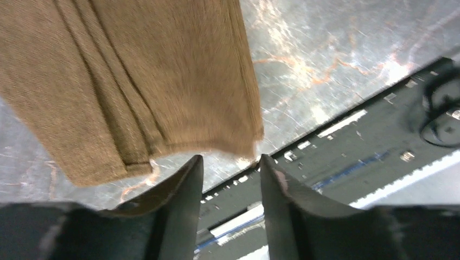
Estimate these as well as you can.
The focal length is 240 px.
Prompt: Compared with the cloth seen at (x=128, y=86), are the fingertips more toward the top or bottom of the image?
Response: Bottom.

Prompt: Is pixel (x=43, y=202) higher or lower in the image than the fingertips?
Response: Lower.

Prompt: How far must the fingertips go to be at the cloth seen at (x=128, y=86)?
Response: 8.8 cm.

